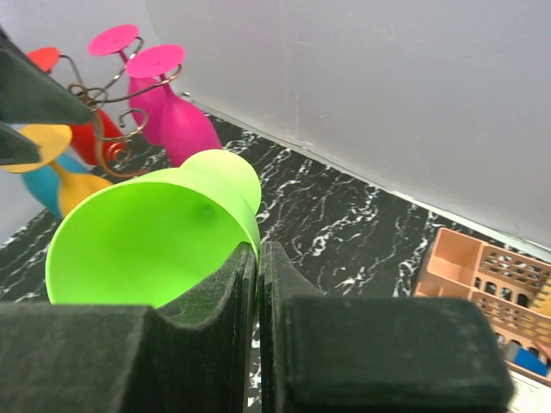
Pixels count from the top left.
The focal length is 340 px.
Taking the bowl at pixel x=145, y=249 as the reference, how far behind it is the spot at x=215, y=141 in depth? 33.6cm
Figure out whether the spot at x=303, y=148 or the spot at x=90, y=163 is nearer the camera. The spot at x=90, y=163
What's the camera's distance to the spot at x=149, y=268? 17.9cm
